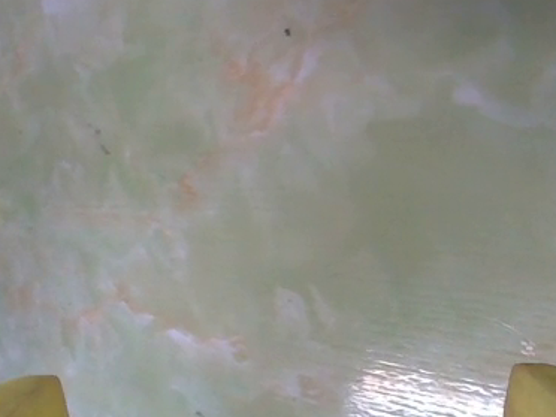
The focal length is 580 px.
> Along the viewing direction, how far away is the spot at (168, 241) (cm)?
It's roughly 22.0 centimetres from the lens.
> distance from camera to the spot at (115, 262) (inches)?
It's about 9.6 inches away.
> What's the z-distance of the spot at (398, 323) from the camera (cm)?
That's 16.4 centimetres.
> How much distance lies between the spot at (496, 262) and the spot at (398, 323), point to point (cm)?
It comes to 3.4 centimetres.
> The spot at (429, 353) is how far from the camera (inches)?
Looks like 6.3 inches.
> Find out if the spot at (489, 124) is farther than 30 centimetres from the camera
Nope
